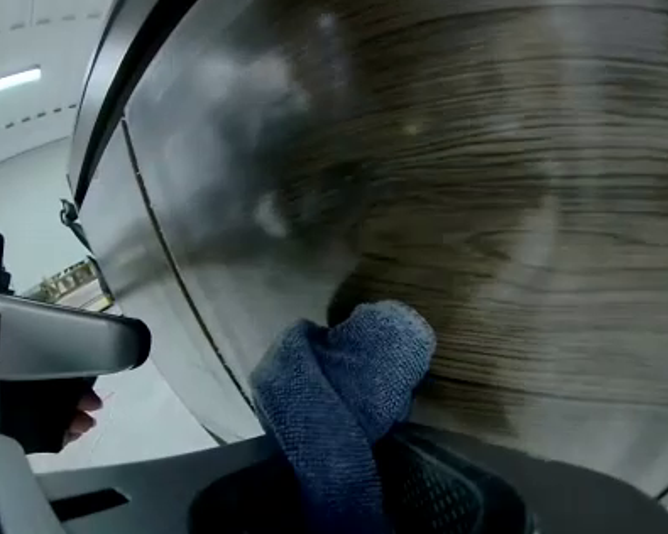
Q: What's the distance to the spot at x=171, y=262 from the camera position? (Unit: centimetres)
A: I'd say 20.4cm.
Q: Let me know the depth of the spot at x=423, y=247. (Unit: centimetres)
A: That's 8.8cm.
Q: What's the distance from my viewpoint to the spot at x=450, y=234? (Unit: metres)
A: The camera is 0.081m from the spot at x=450, y=234.
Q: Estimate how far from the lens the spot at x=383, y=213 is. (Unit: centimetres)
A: I'd say 9.2cm.
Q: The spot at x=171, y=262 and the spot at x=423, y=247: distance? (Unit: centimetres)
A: 20.6cm or so.
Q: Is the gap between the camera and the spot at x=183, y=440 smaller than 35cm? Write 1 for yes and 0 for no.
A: 0
